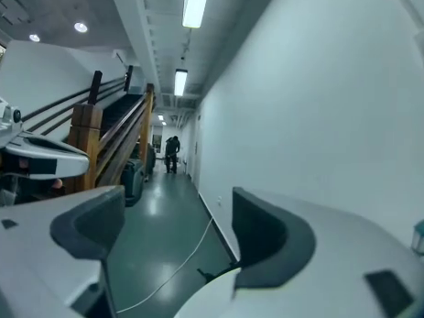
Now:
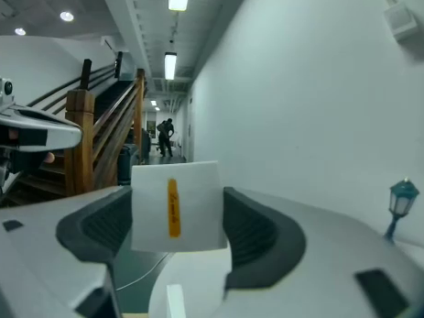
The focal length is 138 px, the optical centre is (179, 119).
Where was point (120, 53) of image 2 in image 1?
[131, 67]
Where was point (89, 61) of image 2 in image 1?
[99, 73]
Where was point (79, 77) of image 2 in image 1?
[88, 88]
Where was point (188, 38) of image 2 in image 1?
[199, 55]
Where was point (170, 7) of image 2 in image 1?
[184, 24]
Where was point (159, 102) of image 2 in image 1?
[166, 117]
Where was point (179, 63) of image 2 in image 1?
[189, 80]
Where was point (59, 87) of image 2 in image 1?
[68, 97]
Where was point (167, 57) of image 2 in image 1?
[177, 73]
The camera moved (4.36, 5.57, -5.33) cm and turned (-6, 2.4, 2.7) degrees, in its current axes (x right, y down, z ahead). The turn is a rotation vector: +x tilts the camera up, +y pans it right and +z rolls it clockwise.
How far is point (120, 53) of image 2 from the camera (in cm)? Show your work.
In image 1: (131, 67)
Lens distortion: too large to triangulate
Estimated depth ≈ 439.4 cm
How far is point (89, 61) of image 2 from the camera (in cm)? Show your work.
In image 1: (99, 73)
Lens distortion: too large to triangulate
Estimated depth ≈ 277.2 cm
